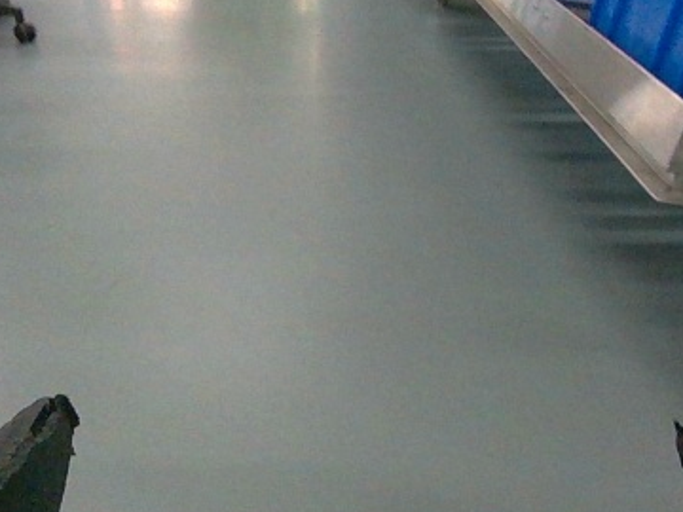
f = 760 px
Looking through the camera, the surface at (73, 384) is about 37 inches away.
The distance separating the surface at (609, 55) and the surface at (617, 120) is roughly 4 inches.
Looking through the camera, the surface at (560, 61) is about 42 inches away.
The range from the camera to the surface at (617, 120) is 36 inches.
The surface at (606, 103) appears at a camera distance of 37 inches.
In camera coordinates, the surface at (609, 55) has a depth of 37 inches.
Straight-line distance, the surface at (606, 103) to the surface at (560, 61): 7 inches.
